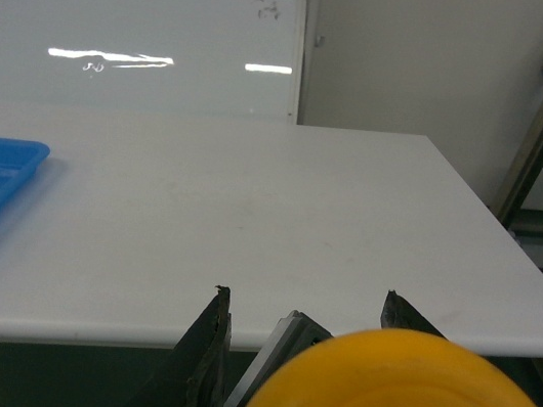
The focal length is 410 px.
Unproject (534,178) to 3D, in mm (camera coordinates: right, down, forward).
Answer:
(691, -65, 1084)

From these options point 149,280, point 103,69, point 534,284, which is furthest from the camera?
point 103,69

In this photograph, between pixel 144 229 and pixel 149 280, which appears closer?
pixel 149 280

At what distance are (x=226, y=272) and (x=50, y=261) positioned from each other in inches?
7.10

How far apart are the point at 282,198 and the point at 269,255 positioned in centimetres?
12.0

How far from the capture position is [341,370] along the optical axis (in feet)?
0.21

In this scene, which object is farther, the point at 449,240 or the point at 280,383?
the point at 449,240

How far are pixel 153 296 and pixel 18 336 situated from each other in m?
0.12

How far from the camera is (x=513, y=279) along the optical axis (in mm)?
483

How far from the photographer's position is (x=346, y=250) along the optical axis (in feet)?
1.61

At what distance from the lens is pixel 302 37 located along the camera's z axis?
760 mm

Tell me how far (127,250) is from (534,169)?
3.446 ft

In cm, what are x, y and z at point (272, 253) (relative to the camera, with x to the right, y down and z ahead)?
(0.1, 5.7, 47.0)

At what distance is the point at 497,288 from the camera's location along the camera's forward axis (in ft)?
1.53

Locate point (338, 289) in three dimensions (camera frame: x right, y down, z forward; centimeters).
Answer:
(7.1, 9.2, 43.3)

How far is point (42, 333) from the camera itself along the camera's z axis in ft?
1.16

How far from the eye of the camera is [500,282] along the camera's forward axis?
0.47 m

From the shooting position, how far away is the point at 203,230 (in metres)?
0.49

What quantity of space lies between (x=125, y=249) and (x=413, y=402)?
42.5 centimetres

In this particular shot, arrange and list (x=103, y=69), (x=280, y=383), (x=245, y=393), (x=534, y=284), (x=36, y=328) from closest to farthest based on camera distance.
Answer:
(x=280, y=383), (x=245, y=393), (x=36, y=328), (x=534, y=284), (x=103, y=69)

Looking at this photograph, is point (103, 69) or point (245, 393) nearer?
point (245, 393)

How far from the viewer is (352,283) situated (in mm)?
443

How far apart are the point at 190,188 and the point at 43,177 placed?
0.628 feet
